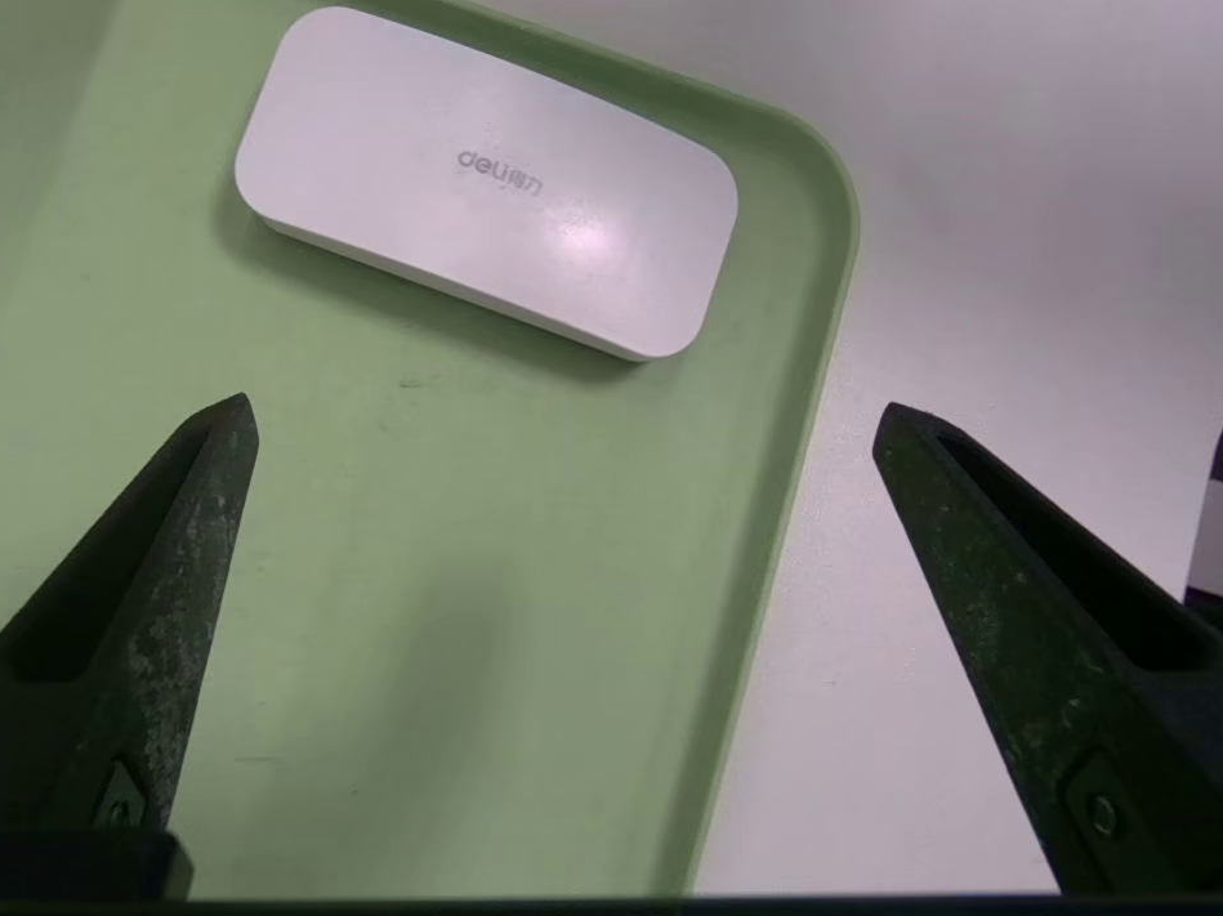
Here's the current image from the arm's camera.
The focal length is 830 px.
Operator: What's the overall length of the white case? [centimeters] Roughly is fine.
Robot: 13
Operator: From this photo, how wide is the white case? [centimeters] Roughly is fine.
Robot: 6
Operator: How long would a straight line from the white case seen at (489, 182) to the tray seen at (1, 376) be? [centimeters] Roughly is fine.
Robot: 15
